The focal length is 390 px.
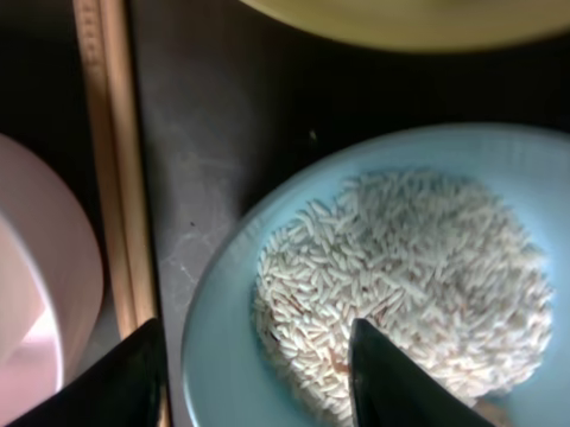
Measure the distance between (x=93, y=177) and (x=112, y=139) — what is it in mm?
16

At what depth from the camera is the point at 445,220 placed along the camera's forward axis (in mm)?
117

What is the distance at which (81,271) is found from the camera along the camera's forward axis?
0.379 ft

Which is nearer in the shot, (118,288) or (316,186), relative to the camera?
(316,186)

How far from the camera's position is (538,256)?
0.120m

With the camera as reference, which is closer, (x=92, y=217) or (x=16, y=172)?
(x=16, y=172)

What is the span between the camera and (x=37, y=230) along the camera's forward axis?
0.094m

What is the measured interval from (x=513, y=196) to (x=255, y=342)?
0.291ft

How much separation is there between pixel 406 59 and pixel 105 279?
0.414ft

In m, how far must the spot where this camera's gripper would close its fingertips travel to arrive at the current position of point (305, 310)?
0.036

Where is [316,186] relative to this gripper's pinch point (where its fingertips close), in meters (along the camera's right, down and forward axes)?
(0.017, -0.042, 0.020)

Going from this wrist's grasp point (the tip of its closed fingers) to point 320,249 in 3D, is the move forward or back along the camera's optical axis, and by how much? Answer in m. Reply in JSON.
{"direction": "forward", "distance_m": 0.028}

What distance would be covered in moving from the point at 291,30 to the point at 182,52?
0.111ft

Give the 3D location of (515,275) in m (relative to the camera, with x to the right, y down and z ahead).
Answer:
(0.070, 0.019, 0.122)

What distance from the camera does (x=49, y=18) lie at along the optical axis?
0.113 m

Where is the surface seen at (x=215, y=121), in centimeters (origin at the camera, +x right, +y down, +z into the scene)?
(-2.2, -2.9, 12.2)

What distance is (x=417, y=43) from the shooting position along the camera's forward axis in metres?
0.098

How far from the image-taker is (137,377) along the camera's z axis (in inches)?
2.82

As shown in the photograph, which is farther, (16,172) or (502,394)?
(502,394)

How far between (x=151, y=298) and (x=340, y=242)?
2.82 inches

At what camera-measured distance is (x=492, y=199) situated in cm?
11.5

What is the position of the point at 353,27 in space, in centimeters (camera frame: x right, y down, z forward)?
(1.8, -4.9, 10.3)

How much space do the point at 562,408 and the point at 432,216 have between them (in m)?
0.074

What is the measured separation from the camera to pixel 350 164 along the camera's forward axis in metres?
0.110

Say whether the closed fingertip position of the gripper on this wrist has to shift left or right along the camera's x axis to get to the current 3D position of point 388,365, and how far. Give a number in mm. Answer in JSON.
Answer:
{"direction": "right", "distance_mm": 27}
